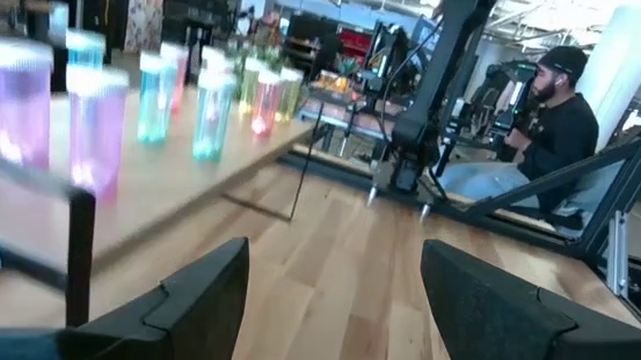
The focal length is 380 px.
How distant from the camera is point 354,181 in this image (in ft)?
2.50

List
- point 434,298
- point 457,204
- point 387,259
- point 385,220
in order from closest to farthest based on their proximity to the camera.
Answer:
point 434,298 < point 387,259 < point 385,220 < point 457,204

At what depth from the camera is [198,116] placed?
27.2 cm

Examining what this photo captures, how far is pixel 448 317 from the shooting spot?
0.09 metres

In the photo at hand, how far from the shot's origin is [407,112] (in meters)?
0.71

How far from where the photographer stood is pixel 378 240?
0.57 m

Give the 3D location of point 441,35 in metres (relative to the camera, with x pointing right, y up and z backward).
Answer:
(0.206, 0.248, -0.656)

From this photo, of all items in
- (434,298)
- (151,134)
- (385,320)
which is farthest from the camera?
(385,320)

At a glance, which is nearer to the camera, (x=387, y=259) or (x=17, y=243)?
(x=17, y=243)

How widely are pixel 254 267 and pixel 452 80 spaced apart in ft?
1.57

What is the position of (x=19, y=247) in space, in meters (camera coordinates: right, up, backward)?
(-0.120, -0.027, -0.144)

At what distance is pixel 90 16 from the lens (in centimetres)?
419.3

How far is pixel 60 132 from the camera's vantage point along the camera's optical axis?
0.816 ft

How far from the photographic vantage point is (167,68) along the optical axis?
0.27 meters

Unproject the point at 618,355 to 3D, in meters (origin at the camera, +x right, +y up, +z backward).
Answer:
(0.039, -0.023, -0.049)

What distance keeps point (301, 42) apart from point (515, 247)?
3841mm

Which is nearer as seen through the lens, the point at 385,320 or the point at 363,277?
the point at 385,320

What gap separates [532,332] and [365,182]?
70.0 cm

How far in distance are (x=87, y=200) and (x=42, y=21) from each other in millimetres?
4321

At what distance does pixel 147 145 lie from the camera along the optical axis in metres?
0.27

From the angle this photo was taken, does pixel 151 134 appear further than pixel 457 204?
No

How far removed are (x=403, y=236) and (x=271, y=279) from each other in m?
0.27

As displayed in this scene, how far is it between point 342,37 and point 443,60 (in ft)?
11.56
